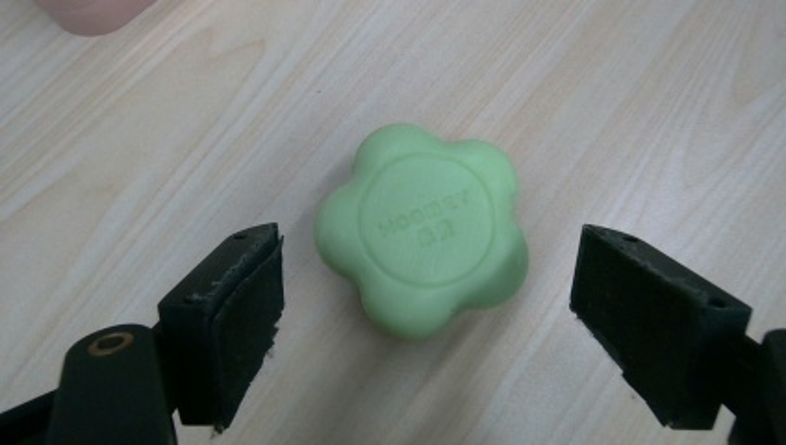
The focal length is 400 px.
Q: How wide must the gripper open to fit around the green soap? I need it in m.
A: 0.060 m
